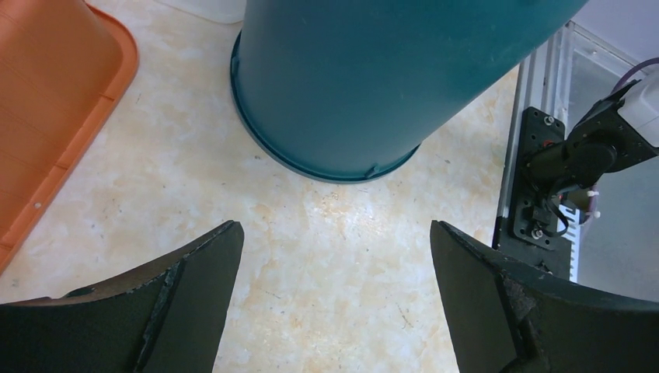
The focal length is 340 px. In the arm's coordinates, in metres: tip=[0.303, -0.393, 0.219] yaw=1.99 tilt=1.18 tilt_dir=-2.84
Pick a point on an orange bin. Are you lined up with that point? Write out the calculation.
Orange bin: pixel (67, 46)
Where the gripper would land if lowered vertically: (280, 263)
Error right in the image ≈ -0.185 m
Error up in the image ≈ 0.159 m
Image right, in the arm's axes = (cos(yaw), sin(yaw)) = (cos(1.99), sin(1.99)) = (-0.407, 0.913)
Image up, in the arm's axes = (-sin(yaw), cos(yaw)) = (-0.913, -0.407)
Move = error right · image right + error up · image up = -0.185 · (-0.407, 0.913) + 0.159 · (-0.913, -0.407) = (-0.070, -0.234) m
Goal = tip + move = (0.303, -0.393) + (-0.070, -0.234) = (0.233, -0.627) m
Distance to move = √((-0.070)² + (-0.234)²) = 0.244 m
Lined up (within 0.02 m)? 0.244 ≥ 0.02, so no
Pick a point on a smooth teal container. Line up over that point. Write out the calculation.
Smooth teal container: pixel (357, 71)
Where the gripper would land if lowered vertically: (280, 263)
Error right in the image ≈ 0.022 m
Error up in the image ≈ 0.104 m
Image right, in the arm's axes = (cos(yaw), sin(yaw)) = (cos(1.99), sin(1.99)) = (-0.407, 0.913)
Image up, in the arm's axes = (-sin(yaw), cos(yaw)) = (-0.913, -0.407)
Move = error right · image right + error up · image up = 0.022 · (-0.407, 0.913) + 0.104 · (-0.913, -0.407) = (-0.104, -0.022) m
Goal = tip + move = (0.303, -0.393) + (-0.104, -0.022) = (0.199, -0.415) m
Distance to move = √((-0.104)² + (-0.022)²) = 0.106 m
Lined up before moving (within 0.02 m)? 0.106 ≥ 0.02, so no
